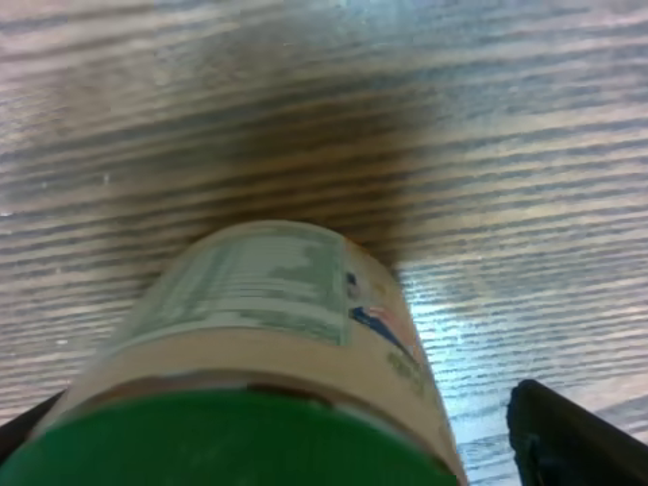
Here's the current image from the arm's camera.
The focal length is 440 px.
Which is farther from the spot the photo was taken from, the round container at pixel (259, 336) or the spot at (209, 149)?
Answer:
spot at (209, 149)
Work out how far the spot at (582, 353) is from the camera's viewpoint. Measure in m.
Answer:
0.118
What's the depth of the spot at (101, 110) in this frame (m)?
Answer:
0.096
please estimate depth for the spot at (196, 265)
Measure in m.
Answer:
0.089
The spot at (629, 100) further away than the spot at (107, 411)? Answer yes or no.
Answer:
Yes
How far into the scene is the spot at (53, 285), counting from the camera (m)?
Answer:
0.112
